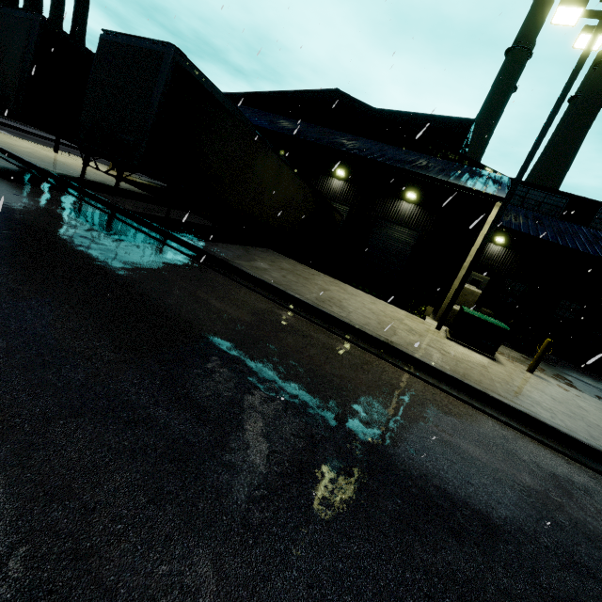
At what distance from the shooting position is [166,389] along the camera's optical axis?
10.6 ft

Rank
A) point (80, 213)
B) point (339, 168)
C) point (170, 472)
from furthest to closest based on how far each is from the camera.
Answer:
point (339, 168), point (80, 213), point (170, 472)

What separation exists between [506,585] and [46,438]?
12.9 ft

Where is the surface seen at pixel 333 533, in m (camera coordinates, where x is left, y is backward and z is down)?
(-0.26, -2.41, 1.87)

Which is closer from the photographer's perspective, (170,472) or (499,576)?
(170,472)

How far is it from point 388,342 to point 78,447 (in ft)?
19.4

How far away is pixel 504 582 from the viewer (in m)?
2.57

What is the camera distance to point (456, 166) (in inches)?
653

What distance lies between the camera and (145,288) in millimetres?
5488

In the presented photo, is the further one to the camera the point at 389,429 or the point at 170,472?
the point at 389,429

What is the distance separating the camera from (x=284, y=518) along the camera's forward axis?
2381mm

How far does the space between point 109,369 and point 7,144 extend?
60.7ft

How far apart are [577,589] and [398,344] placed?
14.9 ft

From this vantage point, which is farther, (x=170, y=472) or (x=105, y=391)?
(x=105, y=391)

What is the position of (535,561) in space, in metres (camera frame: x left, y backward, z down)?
(-2.27, -2.91, 2.52)

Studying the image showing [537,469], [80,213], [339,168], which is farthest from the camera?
[339,168]

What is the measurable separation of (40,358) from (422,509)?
4090mm

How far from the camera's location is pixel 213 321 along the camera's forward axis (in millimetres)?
5258

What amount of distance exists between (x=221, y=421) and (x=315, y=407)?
1.33 metres

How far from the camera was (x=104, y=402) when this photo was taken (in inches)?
110

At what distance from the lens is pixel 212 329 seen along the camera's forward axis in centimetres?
493

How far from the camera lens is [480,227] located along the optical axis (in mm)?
17531

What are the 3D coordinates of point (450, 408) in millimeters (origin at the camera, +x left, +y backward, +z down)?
(-2711, -5473, 1958)
